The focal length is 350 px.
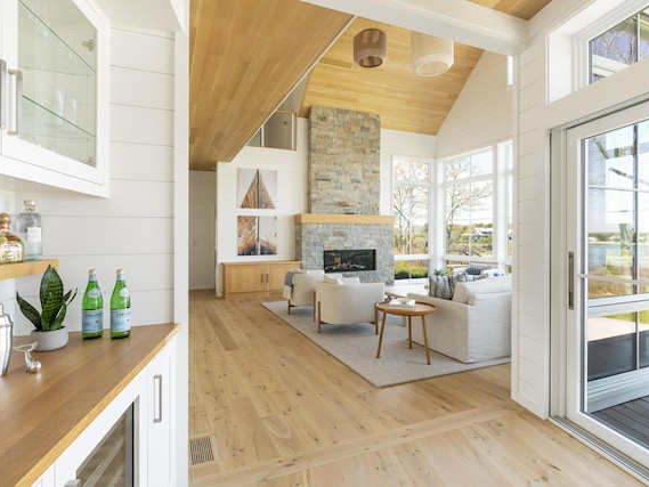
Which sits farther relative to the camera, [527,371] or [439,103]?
[439,103]

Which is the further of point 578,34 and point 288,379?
point 288,379

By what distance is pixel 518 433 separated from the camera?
226 cm

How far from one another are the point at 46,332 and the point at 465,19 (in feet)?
8.93

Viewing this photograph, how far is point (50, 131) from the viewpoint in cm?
115

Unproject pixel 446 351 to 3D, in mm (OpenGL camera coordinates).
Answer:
(1283, -1139, -3719)

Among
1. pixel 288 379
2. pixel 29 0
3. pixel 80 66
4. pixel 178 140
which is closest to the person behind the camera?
pixel 29 0

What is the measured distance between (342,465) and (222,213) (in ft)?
20.9

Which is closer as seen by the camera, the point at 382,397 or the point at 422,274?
the point at 382,397

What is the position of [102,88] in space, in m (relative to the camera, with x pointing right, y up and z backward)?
(-0.92, 0.64, -1.45)

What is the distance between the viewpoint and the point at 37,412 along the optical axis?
0.82 m

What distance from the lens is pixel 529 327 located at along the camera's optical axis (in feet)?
8.42

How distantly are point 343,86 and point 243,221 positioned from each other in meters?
3.76

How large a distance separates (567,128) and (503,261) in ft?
18.4

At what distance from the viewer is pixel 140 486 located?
1200 mm

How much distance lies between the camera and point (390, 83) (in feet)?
26.5

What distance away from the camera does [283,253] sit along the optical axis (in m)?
8.13

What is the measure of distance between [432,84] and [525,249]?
269 inches

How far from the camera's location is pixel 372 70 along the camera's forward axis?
7635 millimetres

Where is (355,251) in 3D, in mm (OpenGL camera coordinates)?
(731, -190, -8384)

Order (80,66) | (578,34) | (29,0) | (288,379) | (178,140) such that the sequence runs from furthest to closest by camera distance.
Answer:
(288,379) → (578,34) → (178,140) → (80,66) → (29,0)

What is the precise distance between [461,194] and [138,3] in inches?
333

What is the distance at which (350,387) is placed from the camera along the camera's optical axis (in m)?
2.99
